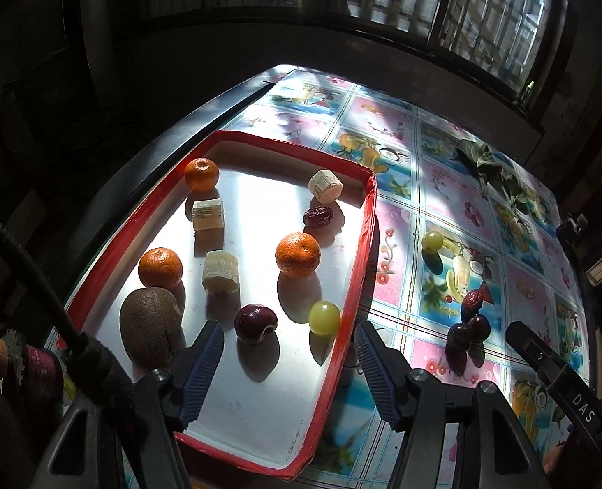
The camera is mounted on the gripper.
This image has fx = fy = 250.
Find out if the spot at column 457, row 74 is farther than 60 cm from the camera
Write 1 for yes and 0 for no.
1
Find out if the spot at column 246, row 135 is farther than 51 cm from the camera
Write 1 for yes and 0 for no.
0
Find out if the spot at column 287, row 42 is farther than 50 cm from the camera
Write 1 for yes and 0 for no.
1
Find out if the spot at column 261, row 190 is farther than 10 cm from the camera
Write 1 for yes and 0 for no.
1
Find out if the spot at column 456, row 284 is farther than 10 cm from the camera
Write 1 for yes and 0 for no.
1
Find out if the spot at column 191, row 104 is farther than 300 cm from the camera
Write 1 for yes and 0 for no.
0
